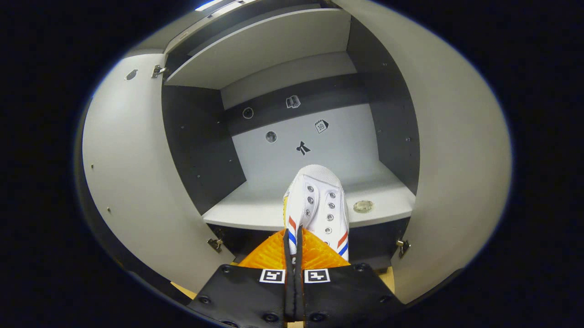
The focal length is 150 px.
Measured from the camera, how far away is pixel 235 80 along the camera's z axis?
39.0 centimetres

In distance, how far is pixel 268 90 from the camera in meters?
0.393

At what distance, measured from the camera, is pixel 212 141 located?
1.368 ft

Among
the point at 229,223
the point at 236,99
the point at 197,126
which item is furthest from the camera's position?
the point at 236,99

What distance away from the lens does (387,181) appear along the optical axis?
279mm

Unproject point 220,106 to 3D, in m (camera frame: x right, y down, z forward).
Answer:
(-0.239, -0.290, 0.445)

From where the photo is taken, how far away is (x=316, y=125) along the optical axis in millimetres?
411

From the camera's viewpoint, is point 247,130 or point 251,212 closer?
point 251,212

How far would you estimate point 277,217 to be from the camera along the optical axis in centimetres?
27.2

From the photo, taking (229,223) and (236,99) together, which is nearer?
(229,223)

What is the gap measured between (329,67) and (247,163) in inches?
18.26

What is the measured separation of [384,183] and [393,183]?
21 mm

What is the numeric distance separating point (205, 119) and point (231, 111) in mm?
107

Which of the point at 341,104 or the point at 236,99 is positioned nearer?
the point at 341,104

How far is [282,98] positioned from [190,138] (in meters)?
0.298

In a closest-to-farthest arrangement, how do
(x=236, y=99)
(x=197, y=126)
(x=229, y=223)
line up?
(x=229, y=223) → (x=197, y=126) → (x=236, y=99)

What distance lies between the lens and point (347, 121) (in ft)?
1.244

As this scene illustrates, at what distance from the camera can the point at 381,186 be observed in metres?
0.271

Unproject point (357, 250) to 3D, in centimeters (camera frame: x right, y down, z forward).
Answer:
(19.2, 22.5, 33.1)

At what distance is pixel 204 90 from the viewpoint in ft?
1.199

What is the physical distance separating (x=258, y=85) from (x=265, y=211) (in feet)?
1.402

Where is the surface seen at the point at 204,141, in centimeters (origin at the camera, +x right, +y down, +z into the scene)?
(-24.5, -12.2, 38.2)

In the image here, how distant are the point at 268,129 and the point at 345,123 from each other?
24.0 cm
